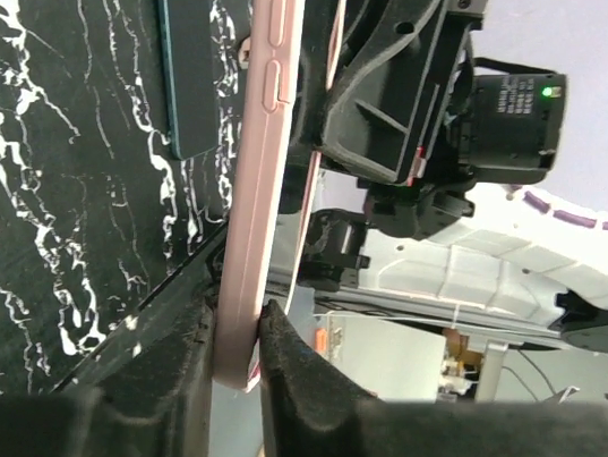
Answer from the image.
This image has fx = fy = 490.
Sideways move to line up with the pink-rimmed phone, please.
Right by 0.4 centimetres
